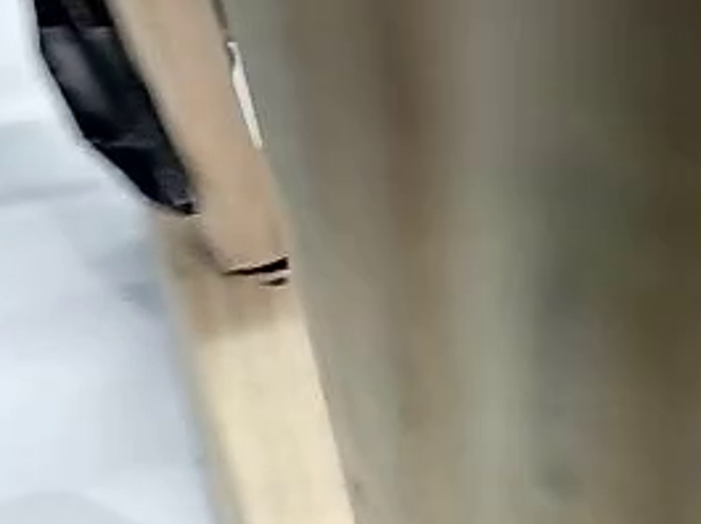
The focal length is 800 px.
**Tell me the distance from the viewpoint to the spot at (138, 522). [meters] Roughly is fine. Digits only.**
0.17

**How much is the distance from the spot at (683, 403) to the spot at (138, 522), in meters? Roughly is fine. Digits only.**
0.13

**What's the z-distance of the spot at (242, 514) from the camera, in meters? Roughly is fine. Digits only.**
0.16

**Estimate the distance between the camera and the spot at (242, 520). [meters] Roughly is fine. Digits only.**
0.16

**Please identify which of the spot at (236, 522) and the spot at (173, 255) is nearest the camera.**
spot at (236, 522)

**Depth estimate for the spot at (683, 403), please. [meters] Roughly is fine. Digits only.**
0.08

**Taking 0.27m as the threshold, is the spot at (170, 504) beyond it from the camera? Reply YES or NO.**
NO

